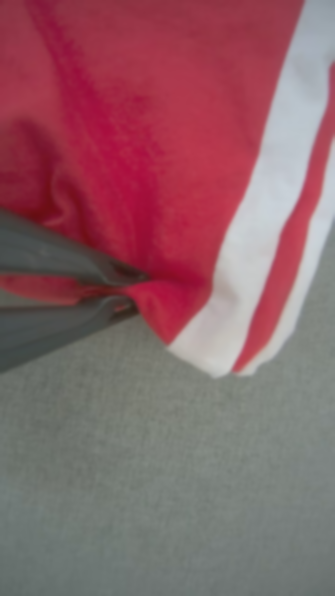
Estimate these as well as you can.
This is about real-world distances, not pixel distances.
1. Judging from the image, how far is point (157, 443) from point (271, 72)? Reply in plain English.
Somewhere around 8.8 inches.
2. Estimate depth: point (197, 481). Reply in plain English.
I'd estimate 4.5 inches.
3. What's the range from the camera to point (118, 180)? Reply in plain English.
The camera is 4.7 inches from point (118, 180).
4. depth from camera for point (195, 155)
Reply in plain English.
Depth: 4.9 inches.
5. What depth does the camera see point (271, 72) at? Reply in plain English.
I'd say 5.1 inches.
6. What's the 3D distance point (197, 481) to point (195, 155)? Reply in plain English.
6.9 inches
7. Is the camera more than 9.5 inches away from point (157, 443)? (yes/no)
No
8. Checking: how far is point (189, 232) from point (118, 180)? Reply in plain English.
It comes to 1.8 inches.
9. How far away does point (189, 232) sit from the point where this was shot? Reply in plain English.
It's 4.5 inches away.
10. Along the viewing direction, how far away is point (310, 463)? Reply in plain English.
About 5.0 inches from the camera.
